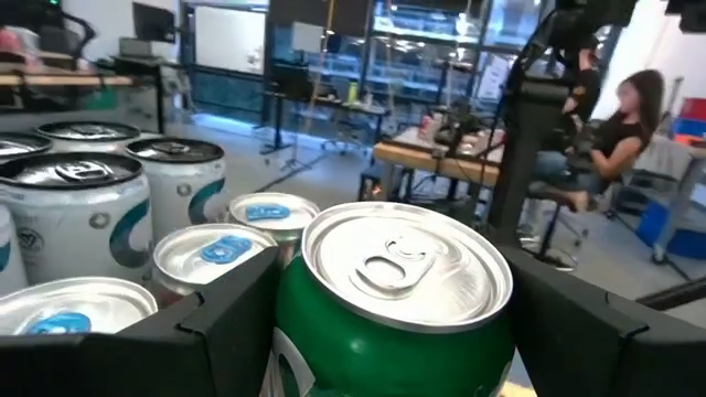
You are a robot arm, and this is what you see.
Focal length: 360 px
Tell me how far into the scene pixel (106, 292) sits, measured from the camera.
a: 67 mm
b: 114 mm
b: 114 mm
Pixel (210, 200) or pixel (459, 286), farther from camera?
a: pixel (459, 286)
b: pixel (210, 200)
b: pixel (210, 200)
i need the depth for pixel (234, 204)
a: 196 mm
b: 91 mm
c: 421 mm
a: 196 mm
the depth at pixel (320, 378)?
a: 36 mm
b: 78 mm
b: 78 mm
Could you estimate how far pixel (227, 336) is from the camera?
a: 337 mm
b: 68 mm
c: 116 mm
d: 198 mm
b: 68 mm
Give me the depth of pixel (205, 240).
a: 471 mm
b: 155 mm
c: 271 mm
b: 155 mm
